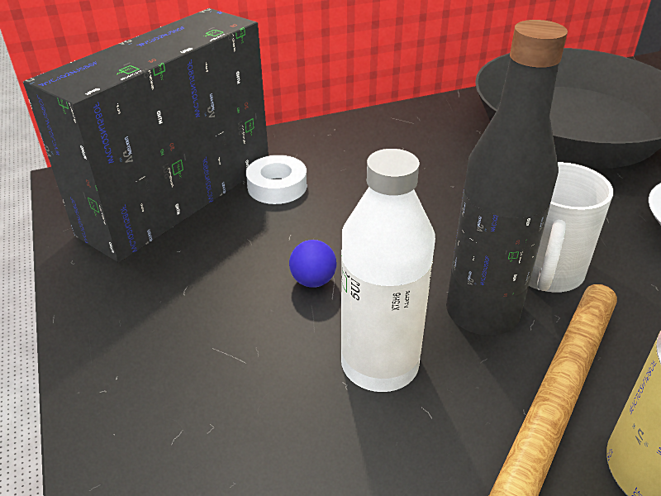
Quick one: depth of the ball at pixel (312, 263) in cm? Roughly is fine. Spell it out.
fifty-two centimetres
Let me check the distance from the ball at pixel (312, 263) to the bottle at pixel (386, 275). In cm, please. Roughly is fine. Spell it out.
fourteen centimetres
which one closer to camera, the spot at (460, 231) or the bottle at pixel (386, 275)?
the bottle at pixel (386, 275)
Compare the depth of the spot at (180, 172) and the spot at (223, 355). Which is farther?
the spot at (180, 172)
distance from camera to the spot at (149, 50) in cm? Roughly is fine. Spell it out.
fifty-four centimetres
The spot at (631, 495) is it farther from camera than the spot at (266, 174)?
nope
